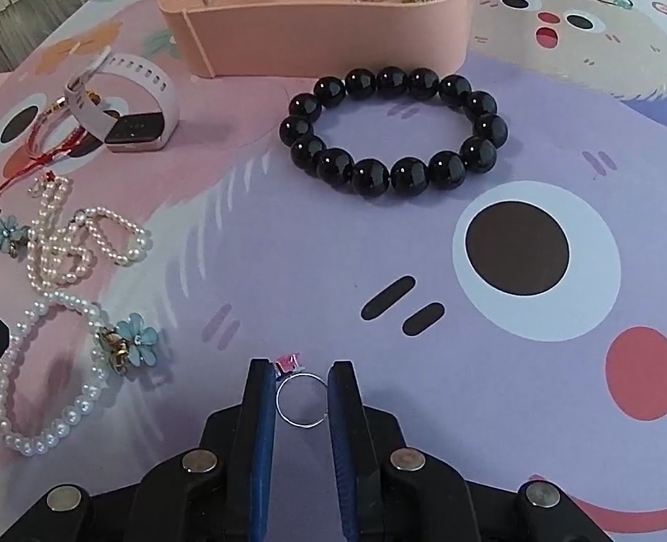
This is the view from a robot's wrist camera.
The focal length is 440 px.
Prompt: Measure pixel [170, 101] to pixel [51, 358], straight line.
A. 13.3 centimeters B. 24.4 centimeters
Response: A

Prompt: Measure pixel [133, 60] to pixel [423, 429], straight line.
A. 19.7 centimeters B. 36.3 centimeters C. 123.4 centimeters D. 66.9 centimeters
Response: A

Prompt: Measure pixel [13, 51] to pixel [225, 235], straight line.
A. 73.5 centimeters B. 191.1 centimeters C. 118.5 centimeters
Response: B

